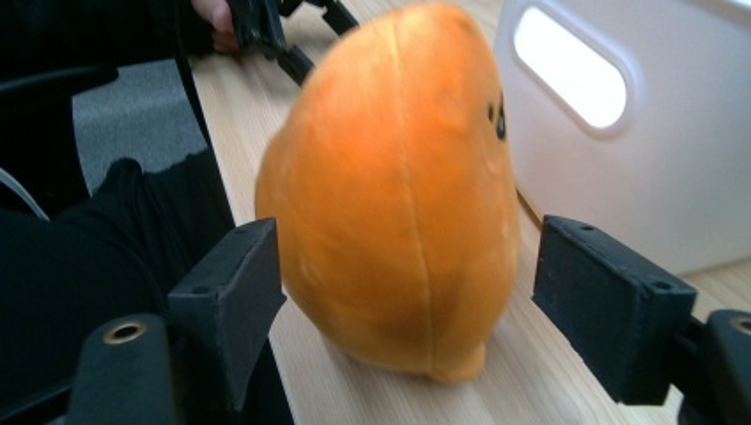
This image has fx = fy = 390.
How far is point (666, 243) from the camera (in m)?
0.186
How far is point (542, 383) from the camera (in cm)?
18.4
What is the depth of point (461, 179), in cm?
11.1
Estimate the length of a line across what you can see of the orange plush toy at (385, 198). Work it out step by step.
Physical size: about 12.2 cm
Edges: (362, 27), (410, 373)
Size in pixels = sqrt((410 - 362)^2 + (373 - 27)^2) = 349 px
